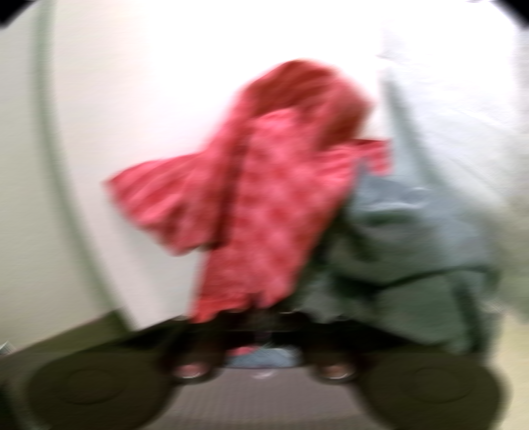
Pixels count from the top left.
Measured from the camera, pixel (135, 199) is 14 cm away.
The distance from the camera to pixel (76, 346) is 21 cm.
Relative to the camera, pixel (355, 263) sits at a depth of 16 cm.
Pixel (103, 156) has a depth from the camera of 14 cm.
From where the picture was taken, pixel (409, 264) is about 15 cm away.
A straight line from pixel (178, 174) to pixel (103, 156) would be 6 cm long.
